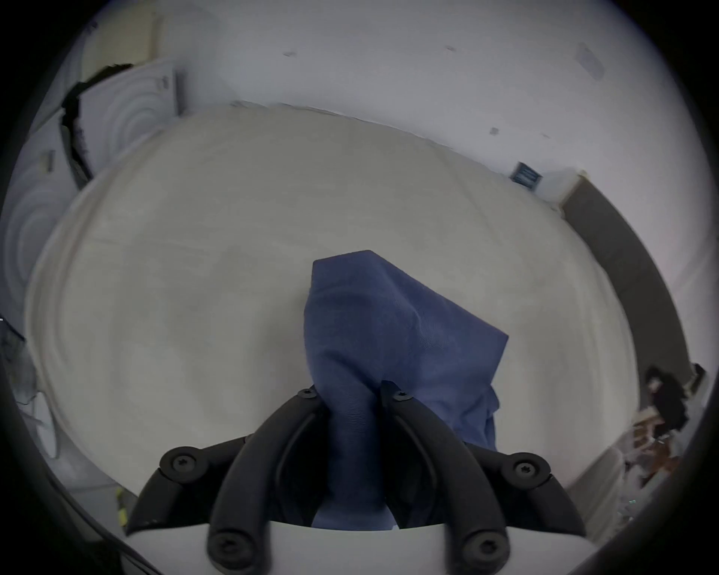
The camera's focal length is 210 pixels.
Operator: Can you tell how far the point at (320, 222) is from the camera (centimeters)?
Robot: 27.5 cm
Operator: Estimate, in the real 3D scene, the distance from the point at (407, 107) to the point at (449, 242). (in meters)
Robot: 0.816 m
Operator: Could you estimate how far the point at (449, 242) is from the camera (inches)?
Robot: 12.6 in
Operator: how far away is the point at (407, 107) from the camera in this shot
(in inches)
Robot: 27.6 in
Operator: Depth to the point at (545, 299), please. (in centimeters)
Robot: 32.3 cm
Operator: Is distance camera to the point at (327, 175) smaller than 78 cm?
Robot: yes
